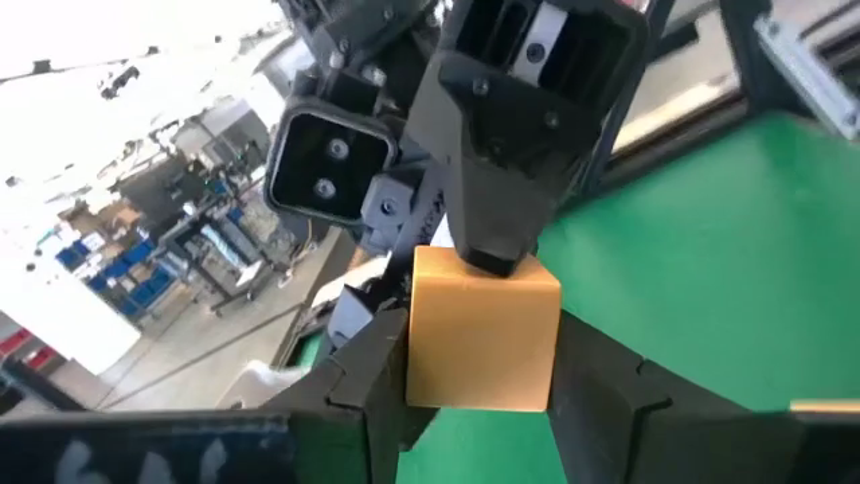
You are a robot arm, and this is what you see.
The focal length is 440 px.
> Determine the physical width of the yellow block @ 485,316. A rough figure will do.
3 centimetres
> Camera distance of the yellow block @ 485,316?
Options: 9 centimetres | 20 centimetres | 2 centimetres | 4 centimetres
9 centimetres
